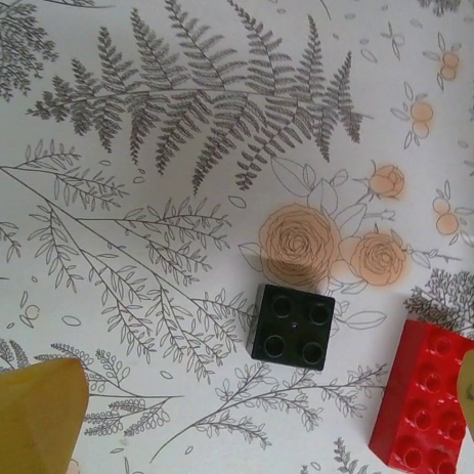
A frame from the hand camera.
Query: Tell me whether the jaws would still fall short of the black brick at pixel x=294, y=326 once pushed 4 cm along their axis. Answer yes or no.
Result: yes
Query: How far should you strafe to line up with the black brick at pixel x=294, y=326? Measure in centimeters.
Result: right: 1.0
